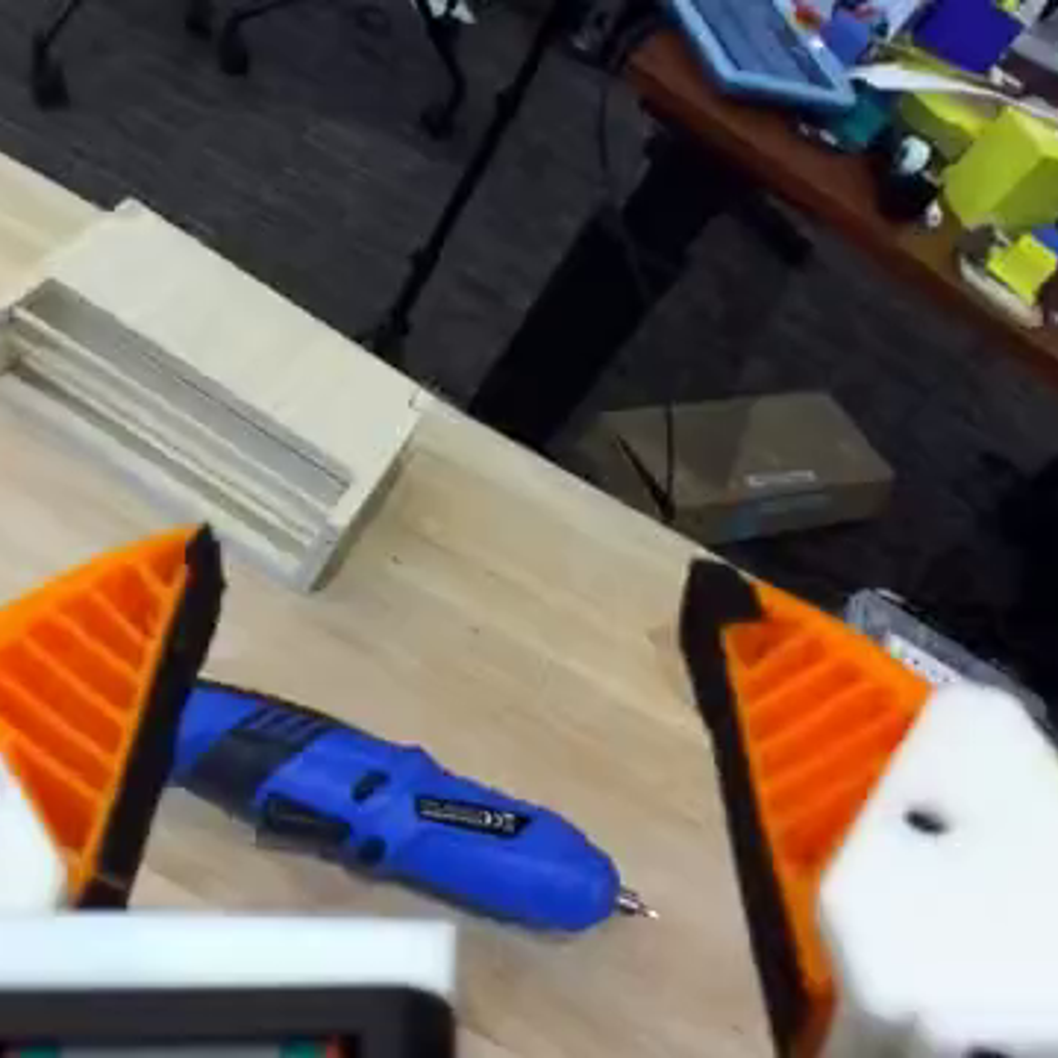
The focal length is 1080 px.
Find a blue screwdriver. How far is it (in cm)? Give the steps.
Position in the image: (401, 800)
Opposite edges: (388, 881), (432, 759)
Size in pixels = √((432 - 388)² + (881 - 759)²) = 130 px
True size ≈ 4.9 cm
Distance from the camera = focal length · true size / size in pixels = 1080 · 4.9 / 130 = 40.7 cm
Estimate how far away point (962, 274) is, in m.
1.270
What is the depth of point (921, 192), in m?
1.252
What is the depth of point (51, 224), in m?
0.578
